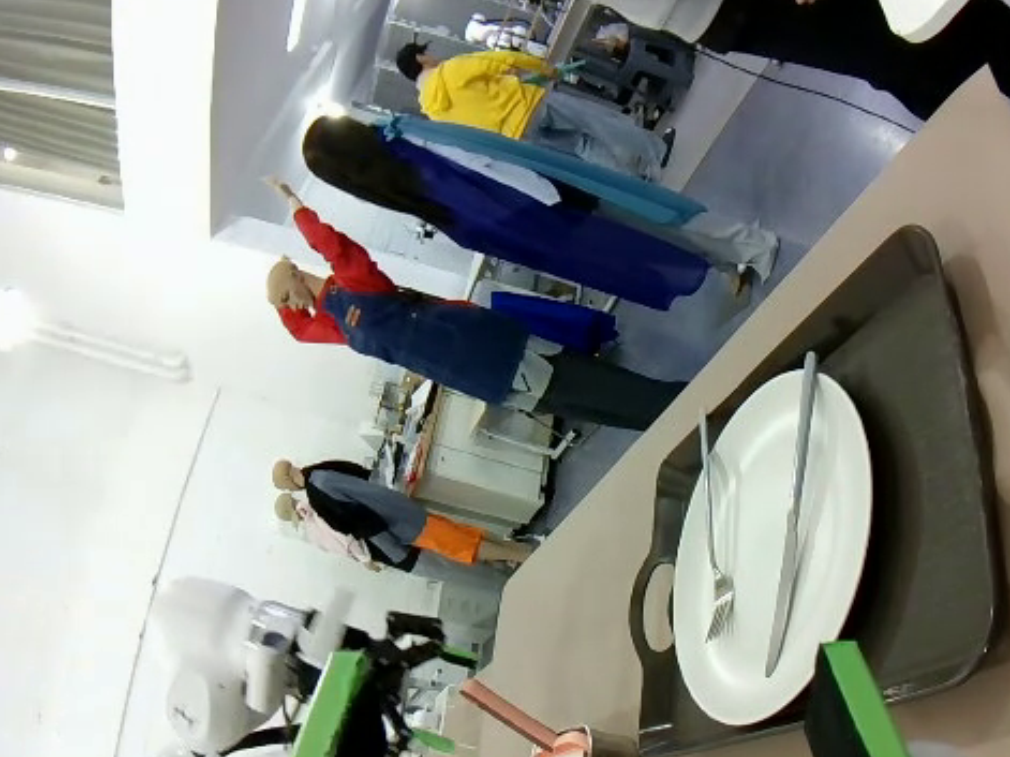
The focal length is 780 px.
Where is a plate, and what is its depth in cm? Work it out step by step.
Position in the image: (730, 687)
Edge pixels: (737, 723), (797, 423)
Size in pixels = √((797 - 737)² + (723 - 423)²) = 306 px
Real size ≈ 21.8 cm
Distance = focal length · real size / size in pixels = 780 · 21.8 / 306 = 55.6 cm
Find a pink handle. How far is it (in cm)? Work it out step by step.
Position in the image: (515, 719)
Edge pixels: (464, 684), (551, 743)
Size in pixels = √((551 - 464)² + (743 - 684)²) = 105 px
Real size ≈ 10.3 cm
Distance = focal length · real size / size in pixels = 780 · 10.3 / 105 = 76.5 cm
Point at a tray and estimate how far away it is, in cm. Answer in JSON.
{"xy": [888, 337], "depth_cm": 49.7}
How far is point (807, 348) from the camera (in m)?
0.57
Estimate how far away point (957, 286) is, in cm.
45.1
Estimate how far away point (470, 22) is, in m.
5.17
